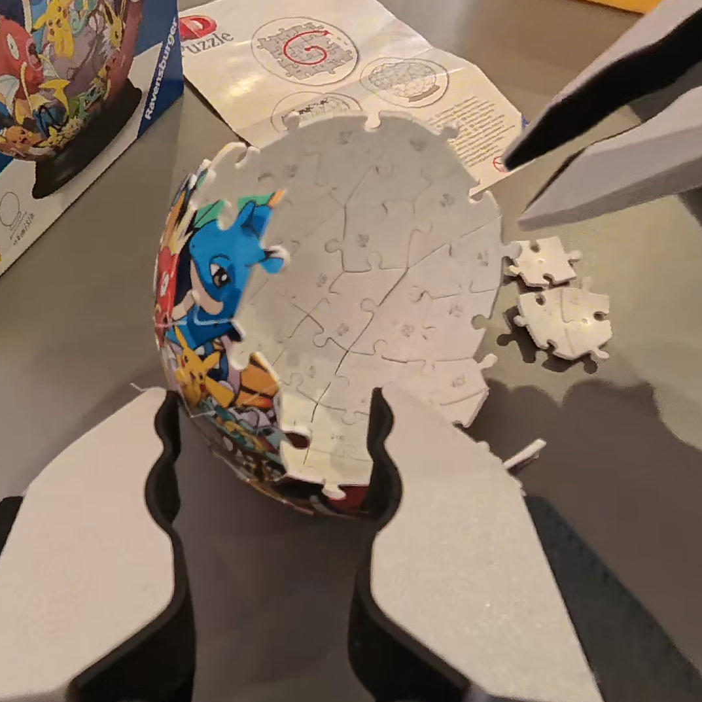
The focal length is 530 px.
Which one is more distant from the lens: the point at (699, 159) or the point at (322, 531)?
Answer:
The point at (322, 531).
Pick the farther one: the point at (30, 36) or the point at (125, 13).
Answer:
The point at (125, 13).
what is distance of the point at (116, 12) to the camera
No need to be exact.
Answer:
24 cm.
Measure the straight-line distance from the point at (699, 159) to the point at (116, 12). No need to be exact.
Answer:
23 cm.
